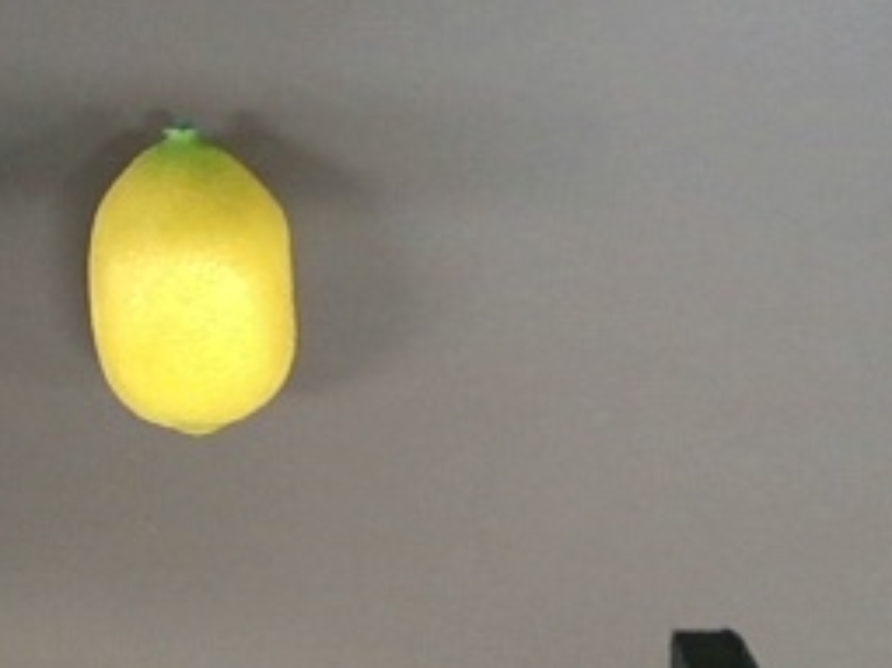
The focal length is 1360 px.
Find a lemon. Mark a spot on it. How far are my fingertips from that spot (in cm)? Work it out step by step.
Where the fingertips would meet: pixel (276, 652), depth ~ 16.4 cm
Lemon: pixel (190, 274), depth ~ 36.6 cm
Ahead = object depth - fingertip depth = 36.6 - 16.4 = 20.2 cm
Right of the fingertips ~ -3.6 cm
Down from the fingertips ~ -2.9 cm
Total distance = sqrt(ahead**2 + right**2 + down**2) = sqrt(20.2**2 + (-3.6)**2 + (-2.9)**2) = 20.7 cm
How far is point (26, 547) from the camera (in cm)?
45.8
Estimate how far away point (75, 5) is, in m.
0.395
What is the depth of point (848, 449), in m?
0.442
